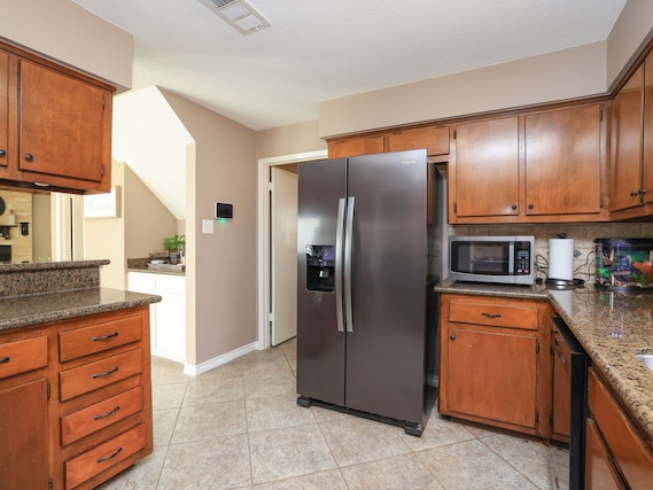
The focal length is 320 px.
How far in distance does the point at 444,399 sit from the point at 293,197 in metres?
2.68

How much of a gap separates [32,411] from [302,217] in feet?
5.53

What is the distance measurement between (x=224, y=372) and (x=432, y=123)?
2.79 m

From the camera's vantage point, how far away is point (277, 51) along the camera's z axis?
2076mm

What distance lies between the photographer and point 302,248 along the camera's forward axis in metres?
2.36

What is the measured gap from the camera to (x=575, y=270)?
2295 millimetres

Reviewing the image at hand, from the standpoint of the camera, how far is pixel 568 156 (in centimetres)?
205

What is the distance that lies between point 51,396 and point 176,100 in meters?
2.31

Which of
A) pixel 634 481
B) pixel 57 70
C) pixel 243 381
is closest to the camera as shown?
pixel 634 481

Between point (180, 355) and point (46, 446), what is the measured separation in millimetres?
1879

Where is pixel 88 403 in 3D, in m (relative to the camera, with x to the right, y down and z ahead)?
(-1.10, 0.73, 1.51)

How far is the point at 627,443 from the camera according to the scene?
2.49 feet

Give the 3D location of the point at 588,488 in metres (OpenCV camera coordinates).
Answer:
(0.89, 0.83, 1.09)

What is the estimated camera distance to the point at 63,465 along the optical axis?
56.0 inches

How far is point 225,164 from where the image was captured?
10.6 ft

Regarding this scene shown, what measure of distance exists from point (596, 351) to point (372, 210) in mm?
1396

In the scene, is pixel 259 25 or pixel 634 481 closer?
pixel 634 481

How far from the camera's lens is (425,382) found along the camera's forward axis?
6.83ft

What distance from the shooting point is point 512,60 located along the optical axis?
83.9 inches

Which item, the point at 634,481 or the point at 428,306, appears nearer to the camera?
the point at 634,481

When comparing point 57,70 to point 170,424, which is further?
point 170,424

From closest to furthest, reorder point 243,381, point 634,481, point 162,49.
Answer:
point 634,481, point 162,49, point 243,381

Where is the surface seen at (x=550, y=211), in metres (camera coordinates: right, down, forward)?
(1.47, -0.22, 2.10)
